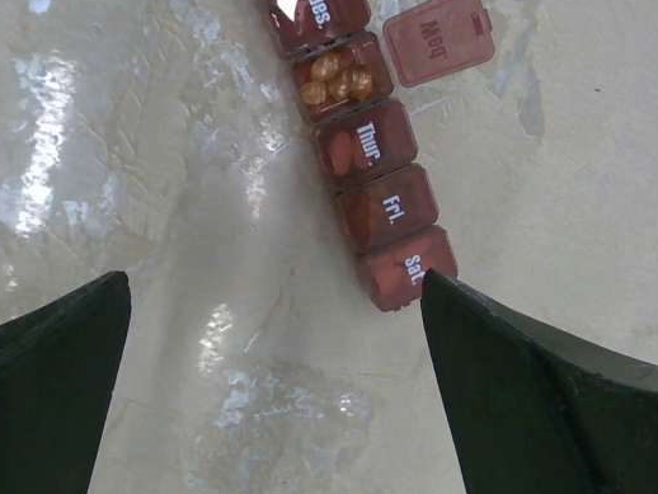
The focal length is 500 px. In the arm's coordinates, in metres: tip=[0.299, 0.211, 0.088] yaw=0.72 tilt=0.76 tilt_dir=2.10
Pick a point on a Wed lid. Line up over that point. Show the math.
Wed lid: pixel (440, 37)
Where the gripper would land: (246, 239)
Offset right in the image ≈ 0.068 m
Offset up in the image ≈ 0.082 m
Image right, in the arm's axes = (cos(yaw), sin(yaw)) = (cos(0.72), sin(0.72)) = (0.752, 0.659)
Image up, in the arm's axes = (-sin(yaw), cos(yaw)) = (-0.659, 0.752)
Move = offset right × image right + offset up × image up = 0.068 × (0.752, 0.659) + 0.082 × (-0.659, 0.752) = (-0.003, 0.106) m
Goal = tip + move = (0.299, 0.211) + (-0.003, 0.106) = (0.296, 0.317) m
Length of the move = √((-0.003)² + 0.106²) = 0.106 m
Lined up before the move (within 0.02 m)? 0.106 ≥ 0.02, so no
